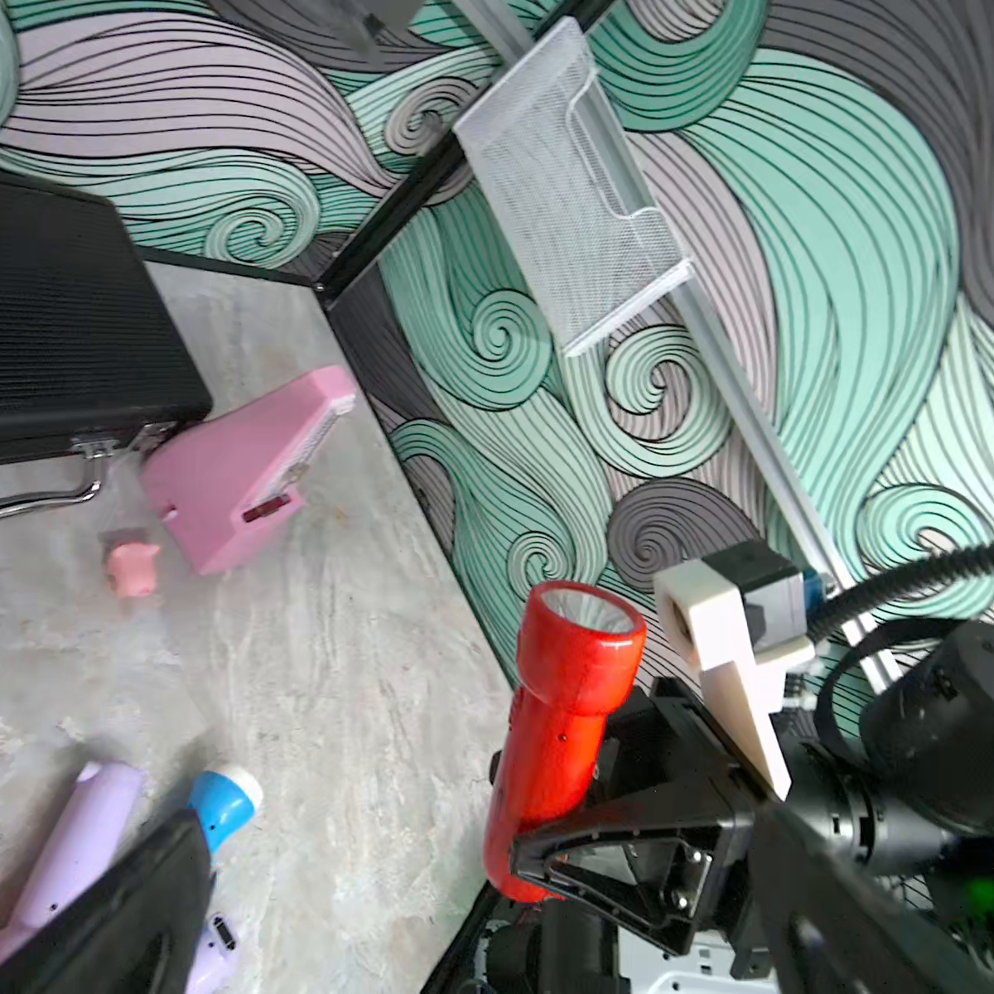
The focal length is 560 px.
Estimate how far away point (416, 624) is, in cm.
66.7
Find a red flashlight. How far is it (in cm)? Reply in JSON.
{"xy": [580, 644], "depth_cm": 19.9}
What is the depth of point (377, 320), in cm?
82.9
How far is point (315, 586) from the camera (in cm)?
57.8
